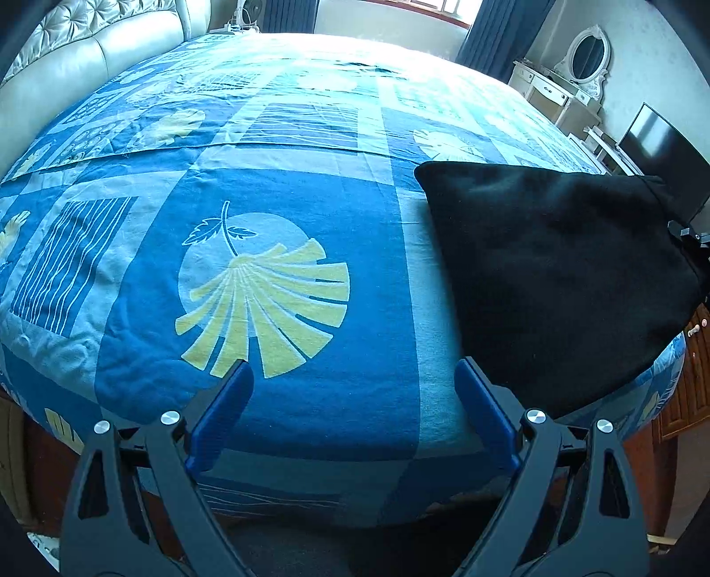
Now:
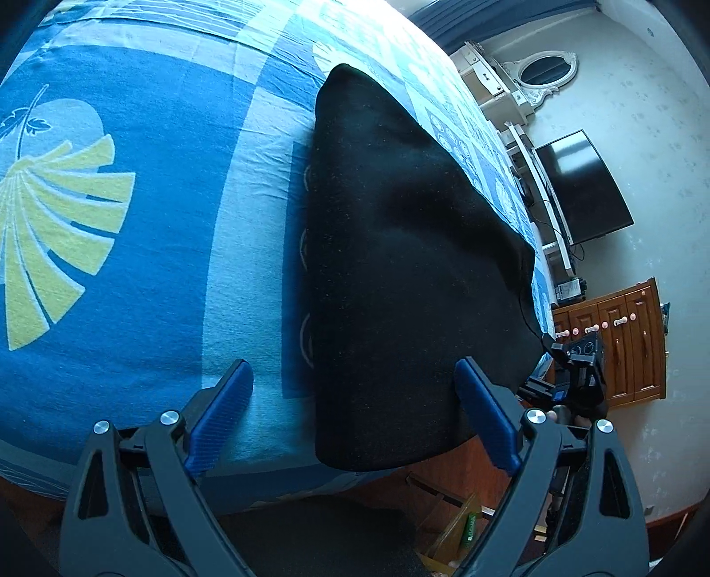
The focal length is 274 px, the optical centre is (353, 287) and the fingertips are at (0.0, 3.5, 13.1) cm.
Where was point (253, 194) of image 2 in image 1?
[426, 266]
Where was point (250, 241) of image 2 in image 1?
[433, 297]
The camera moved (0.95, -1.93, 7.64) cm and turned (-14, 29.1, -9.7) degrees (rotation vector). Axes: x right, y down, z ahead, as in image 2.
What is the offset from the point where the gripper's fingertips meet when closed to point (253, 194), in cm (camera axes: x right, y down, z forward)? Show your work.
In image 1: (426, 266)
Lens distortion: too large to triangulate
Depth ≈ 13.5 cm
Right of the camera ≈ -5.5 cm
Down from the camera ≈ -5.0 cm
From the fingertips = (right, down, depth) - fingertips = (-5.5, -5.0, 13.5) - (0.0, 3.5, 13.1) = (-5.5, -8.5, 0.4) cm
Between the fingers? no
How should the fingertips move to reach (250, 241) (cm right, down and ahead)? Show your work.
In image 1: (433, 297)
Lens distortion: too large to triangulate
Depth ≈ 12.8 cm
Right of the camera ≈ -5.1 cm
Down from the camera ≈ -2.3 cm
From the fingertips = (right, down, depth) - fingertips = (-5.1, -2.3, 12.8) - (0.0, 3.5, 13.1) = (-5.1, -5.8, -0.3) cm
Between the fingers? no
